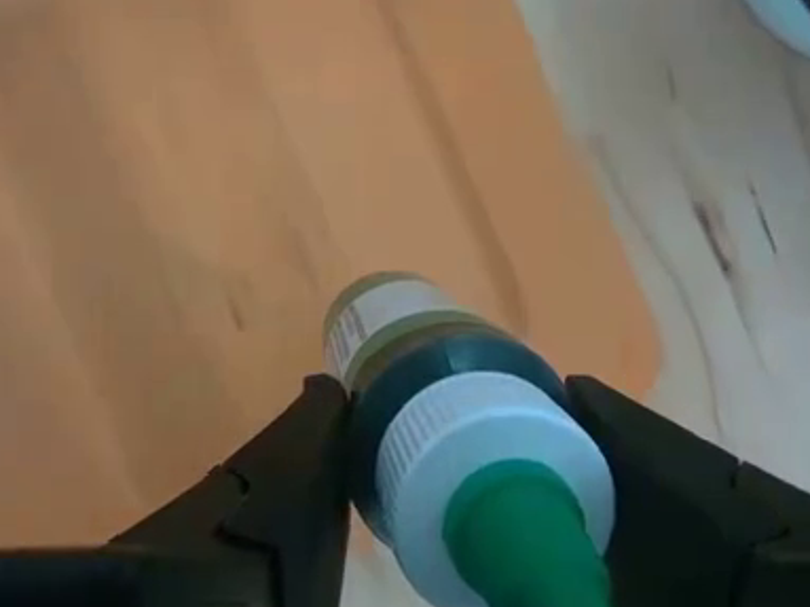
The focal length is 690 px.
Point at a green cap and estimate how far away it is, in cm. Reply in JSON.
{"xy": [519, 542], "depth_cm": 6.9}
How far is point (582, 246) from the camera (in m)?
0.24
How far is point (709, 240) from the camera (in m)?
0.24
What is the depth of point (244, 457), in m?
0.08
